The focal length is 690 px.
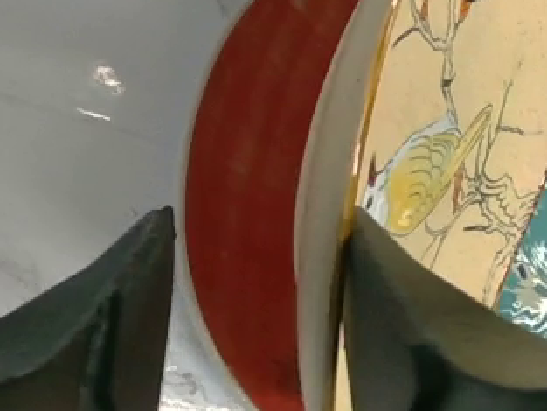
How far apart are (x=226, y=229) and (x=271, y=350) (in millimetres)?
45

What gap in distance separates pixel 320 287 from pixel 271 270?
0.113m

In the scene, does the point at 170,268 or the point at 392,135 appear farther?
the point at 392,135

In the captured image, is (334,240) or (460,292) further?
(334,240)

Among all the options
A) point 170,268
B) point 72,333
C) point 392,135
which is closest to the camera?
point 72,333

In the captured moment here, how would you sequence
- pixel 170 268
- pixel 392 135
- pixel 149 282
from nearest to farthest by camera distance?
pixel 149 282 → pixel 170 268 → pixel 392 135

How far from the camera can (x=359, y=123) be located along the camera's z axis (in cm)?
13.6

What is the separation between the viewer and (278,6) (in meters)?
0.239

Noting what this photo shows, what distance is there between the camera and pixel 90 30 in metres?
0.238

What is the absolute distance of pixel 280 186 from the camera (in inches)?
9.95

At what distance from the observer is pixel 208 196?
23.1 centimetres

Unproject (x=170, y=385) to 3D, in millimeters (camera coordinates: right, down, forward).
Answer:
(-37, 65, 254)

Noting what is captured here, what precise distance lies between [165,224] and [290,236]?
125mm

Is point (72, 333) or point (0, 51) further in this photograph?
point (0, 51)

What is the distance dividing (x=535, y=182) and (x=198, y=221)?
0.135 meters

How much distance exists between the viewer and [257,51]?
0.781 ft

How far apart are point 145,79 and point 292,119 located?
0.056m

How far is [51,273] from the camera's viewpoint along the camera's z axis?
23.6 centimetres

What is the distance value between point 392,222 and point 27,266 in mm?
123

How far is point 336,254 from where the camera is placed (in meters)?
0.132

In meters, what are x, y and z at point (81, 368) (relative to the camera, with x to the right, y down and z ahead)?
(-0.020, 0.017, 0.074)

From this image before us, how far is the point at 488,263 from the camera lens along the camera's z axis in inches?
10.13

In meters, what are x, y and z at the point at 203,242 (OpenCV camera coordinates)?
(-0.023, 0.012, 0.229)
